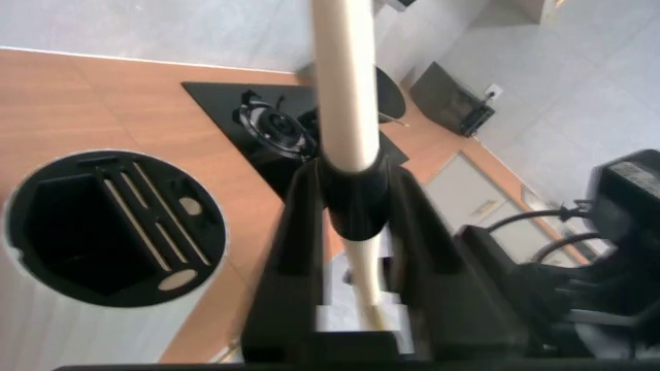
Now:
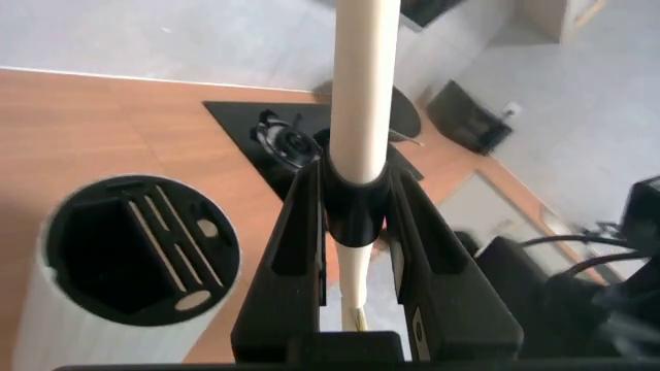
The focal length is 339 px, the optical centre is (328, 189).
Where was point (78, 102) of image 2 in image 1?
[45, 82]
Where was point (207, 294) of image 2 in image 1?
[193, 273]
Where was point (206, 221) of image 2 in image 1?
[189, 198]
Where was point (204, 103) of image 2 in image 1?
[183, 84]
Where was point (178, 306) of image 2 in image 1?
[162, 286]
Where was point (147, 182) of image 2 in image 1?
[123, 158]
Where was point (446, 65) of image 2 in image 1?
[429, 46]
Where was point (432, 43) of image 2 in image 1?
[415, 24]
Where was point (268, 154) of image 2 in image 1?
[252, 136]
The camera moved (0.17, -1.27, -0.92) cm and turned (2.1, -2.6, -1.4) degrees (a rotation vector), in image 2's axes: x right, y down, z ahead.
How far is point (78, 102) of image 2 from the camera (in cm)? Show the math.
Same point in image 1: (45, 82)
Lens distortion: small
Corrected for the turn = (45, 82) rotated by (-2.1, 2.6, 1.4) degrees = (75, 93)
Disparity in y = 93 − 102 = -9 px, too small to triangulate
Estimated depth ≈ 52.0 cm
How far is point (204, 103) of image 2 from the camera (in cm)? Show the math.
Same point in image 1: (183, 84)
Lens distortion: small
Corrected for the turn = (183, 84) rotated by (-2.1, 2.6, 1.4) degrees = (205, 96)
Disparity in y = 96 − 103 = -7 px, too small to triangulate
Estimated depth ≈ 68.5 cm
